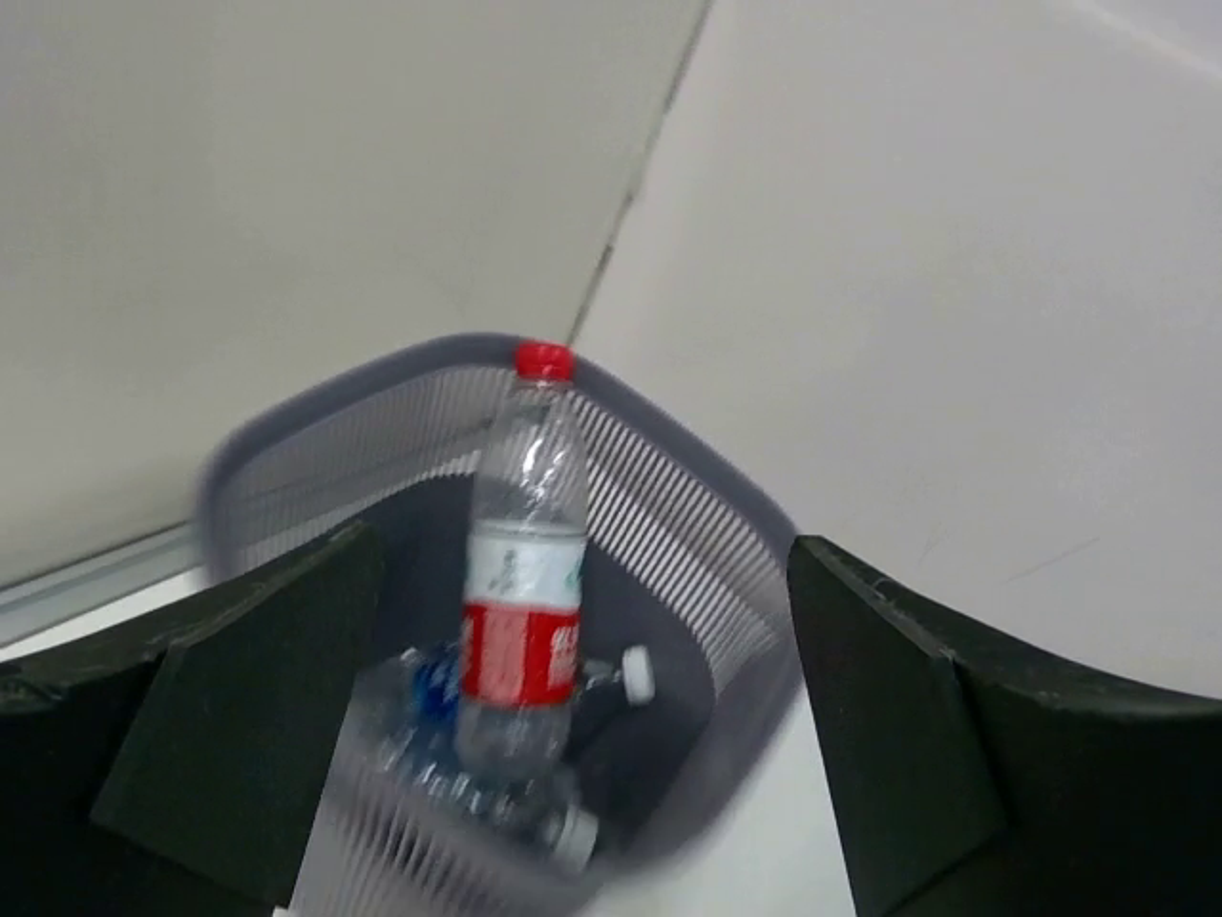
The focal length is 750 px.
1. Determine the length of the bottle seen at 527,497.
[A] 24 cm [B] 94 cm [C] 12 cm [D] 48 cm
[A] 24 cm
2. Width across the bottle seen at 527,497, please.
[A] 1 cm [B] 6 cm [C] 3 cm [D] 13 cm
[B] 6 cm
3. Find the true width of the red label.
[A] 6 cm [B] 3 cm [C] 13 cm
[A] 6 cm
